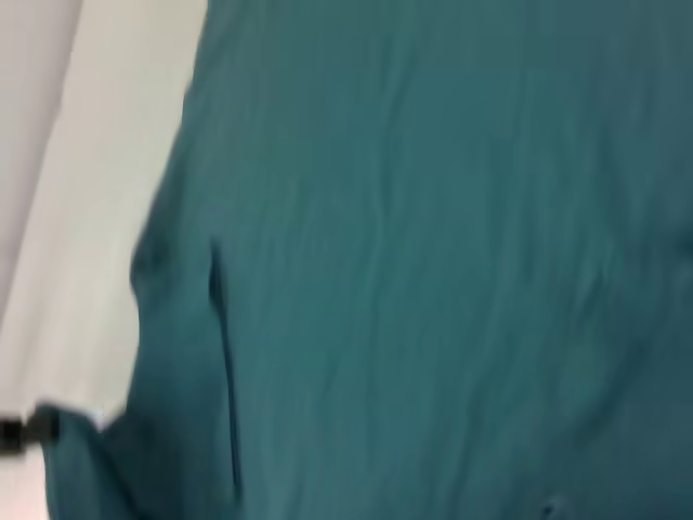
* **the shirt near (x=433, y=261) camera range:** 13.4 in
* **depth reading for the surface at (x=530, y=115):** 12.5 in
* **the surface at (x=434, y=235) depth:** 13.5 in
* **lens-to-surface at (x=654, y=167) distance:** 10.6 in
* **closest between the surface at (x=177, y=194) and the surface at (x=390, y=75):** the surface at (x=390, y=75)
